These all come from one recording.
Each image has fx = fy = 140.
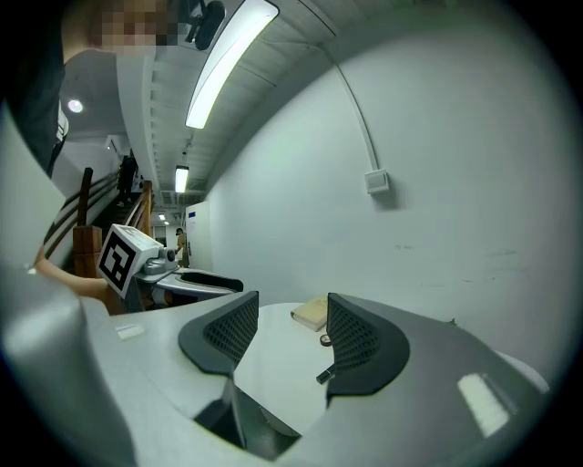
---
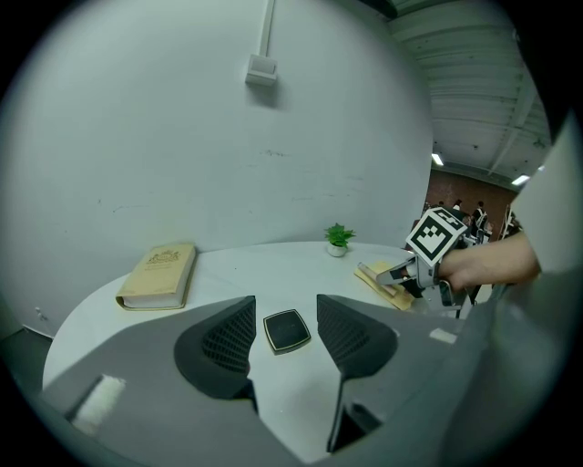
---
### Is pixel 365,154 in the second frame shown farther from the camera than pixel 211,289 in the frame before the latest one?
Yep

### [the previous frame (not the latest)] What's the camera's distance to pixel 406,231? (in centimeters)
43.7

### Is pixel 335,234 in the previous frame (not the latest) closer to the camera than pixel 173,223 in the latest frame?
Nope

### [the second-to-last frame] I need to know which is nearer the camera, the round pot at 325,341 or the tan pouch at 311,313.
round pot

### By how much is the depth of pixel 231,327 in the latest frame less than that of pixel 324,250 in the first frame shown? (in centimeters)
65.3

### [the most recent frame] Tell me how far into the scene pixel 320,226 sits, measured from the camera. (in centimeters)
60.3

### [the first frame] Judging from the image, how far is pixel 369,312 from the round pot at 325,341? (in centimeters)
50.6

